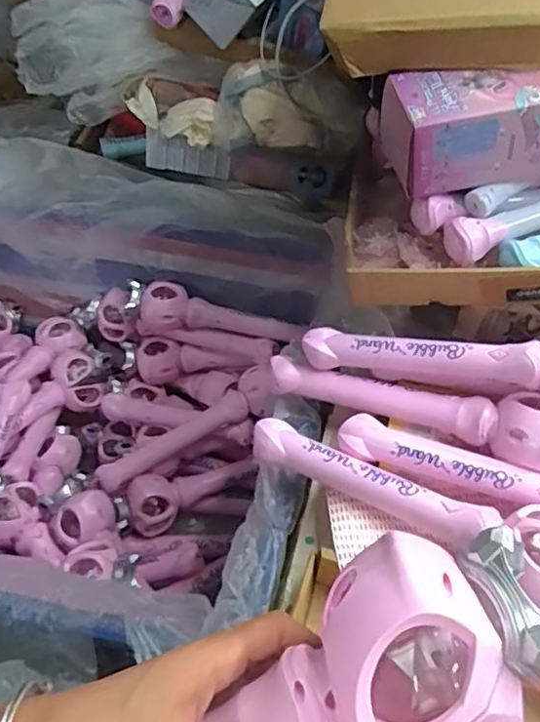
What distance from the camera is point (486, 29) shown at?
0.605 metres

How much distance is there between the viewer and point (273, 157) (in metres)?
1.026

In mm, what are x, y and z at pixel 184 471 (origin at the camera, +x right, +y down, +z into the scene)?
(-145, 189, 1085)

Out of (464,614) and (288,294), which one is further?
(288,294)

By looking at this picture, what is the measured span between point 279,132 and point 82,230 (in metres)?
0.372

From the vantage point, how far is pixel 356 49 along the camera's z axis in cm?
62.9

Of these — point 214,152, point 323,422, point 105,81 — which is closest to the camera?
point 323,422

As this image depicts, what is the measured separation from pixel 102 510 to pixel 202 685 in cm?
70.2

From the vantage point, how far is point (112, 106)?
98.1 cm

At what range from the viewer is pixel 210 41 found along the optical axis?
0.913 metres

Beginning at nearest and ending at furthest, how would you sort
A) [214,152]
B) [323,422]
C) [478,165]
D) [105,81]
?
[478,165] < [323,422] < [105,81] < [214,152]

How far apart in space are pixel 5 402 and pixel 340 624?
896mm

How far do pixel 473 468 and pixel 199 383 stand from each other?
0.622 metres

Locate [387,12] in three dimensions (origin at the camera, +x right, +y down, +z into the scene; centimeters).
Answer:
(12.5, -37.2, 60.6)

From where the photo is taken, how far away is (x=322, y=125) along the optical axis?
2.929ft

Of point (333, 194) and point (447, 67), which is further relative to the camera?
point (333, 194)

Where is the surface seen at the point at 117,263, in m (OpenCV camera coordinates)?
(-0.263, -0.172, 1.064)

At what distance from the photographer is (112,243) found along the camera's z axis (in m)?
1.030

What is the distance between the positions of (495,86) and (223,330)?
23.84 inches

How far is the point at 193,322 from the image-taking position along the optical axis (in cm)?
104.6

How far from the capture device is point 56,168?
0.965 metres

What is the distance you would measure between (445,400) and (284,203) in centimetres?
50.8

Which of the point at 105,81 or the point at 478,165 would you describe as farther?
the point at 105,81
